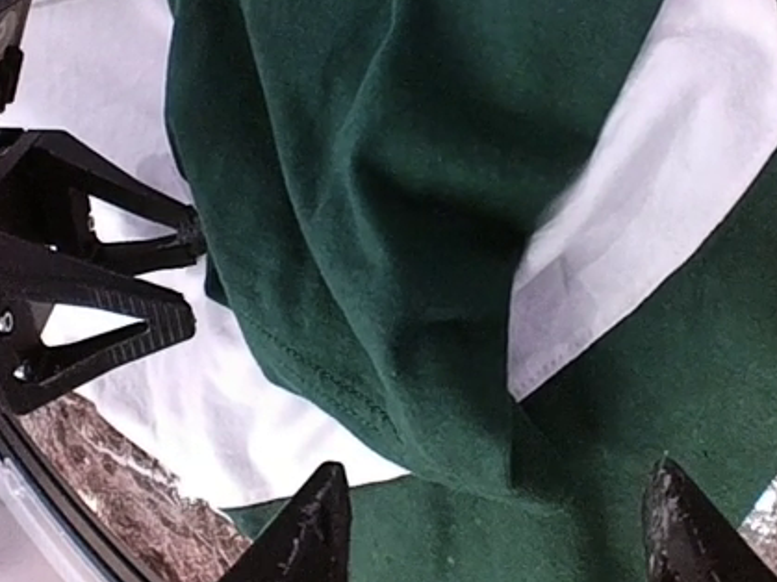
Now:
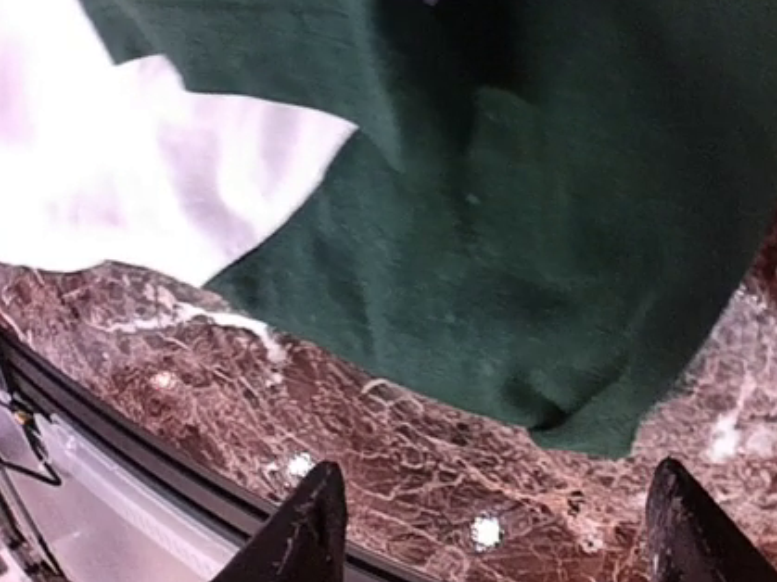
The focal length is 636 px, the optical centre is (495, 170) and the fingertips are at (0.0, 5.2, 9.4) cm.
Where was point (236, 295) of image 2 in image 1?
[243, 525]
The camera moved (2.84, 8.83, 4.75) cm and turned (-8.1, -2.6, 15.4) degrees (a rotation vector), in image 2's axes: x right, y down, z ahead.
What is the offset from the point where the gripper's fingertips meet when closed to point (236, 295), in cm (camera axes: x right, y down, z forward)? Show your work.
Same point in image 1: (243, 525)
Lens distortion: too large to triangulate
Estimated depth ≈ 18.1 cm
Right of the camera ≈ -7.9 cm
Down from the camera ≈ 3.8 cm
Offset = (right, down, depth) - fingertips = (-7.9, 3.8, 18.1) - (0.0, 5.2, 9.4) = (-7.9, -1.4, 8.7) cm
Is that point where the fingertips would close? no
